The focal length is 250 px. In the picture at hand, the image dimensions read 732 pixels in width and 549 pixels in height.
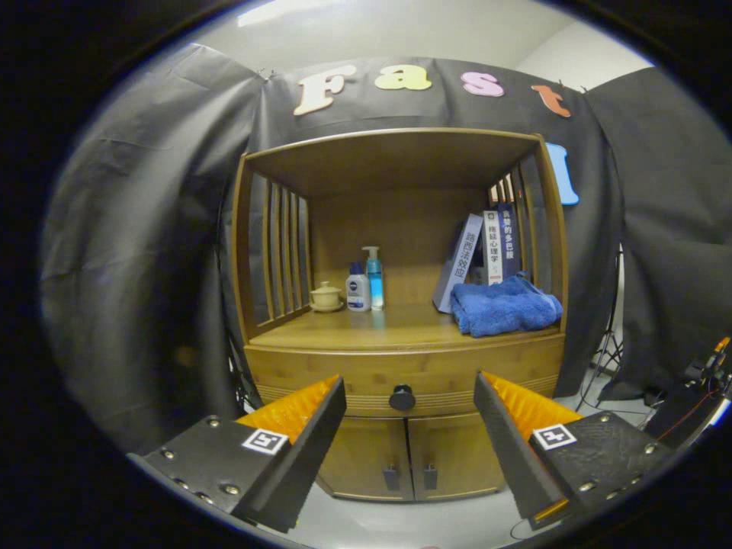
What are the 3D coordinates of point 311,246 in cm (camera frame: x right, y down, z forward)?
(-16.7, -9.6, 74.2)

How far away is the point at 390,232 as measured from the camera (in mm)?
716

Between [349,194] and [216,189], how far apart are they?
55.2cm

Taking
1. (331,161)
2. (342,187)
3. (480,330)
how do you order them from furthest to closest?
(342,187)
(331,161)
(480,330)

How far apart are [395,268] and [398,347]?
1.296 ft

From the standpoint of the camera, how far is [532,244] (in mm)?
410

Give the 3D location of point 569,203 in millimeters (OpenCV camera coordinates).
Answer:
(776, -342, 700)

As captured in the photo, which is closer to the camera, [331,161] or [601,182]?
[331,161]

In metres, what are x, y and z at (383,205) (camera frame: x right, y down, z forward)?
(0.047, -0.234, 0.713)

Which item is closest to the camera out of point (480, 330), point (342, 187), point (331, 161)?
point (480, 330)

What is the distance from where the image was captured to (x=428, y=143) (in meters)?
0.403

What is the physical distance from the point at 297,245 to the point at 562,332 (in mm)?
633

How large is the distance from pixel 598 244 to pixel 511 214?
667mm

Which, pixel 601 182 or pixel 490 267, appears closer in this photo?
pixel 490 267

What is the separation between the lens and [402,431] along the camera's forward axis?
35.4 centimetres

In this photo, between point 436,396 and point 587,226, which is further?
point 587,226

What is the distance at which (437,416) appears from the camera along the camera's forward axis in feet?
1.111

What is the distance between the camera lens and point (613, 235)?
0.678 metres

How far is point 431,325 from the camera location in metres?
0.447

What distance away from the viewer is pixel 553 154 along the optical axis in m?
0.684

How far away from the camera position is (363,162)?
49.9cm

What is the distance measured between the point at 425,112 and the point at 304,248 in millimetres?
733

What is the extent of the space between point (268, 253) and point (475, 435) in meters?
0.583
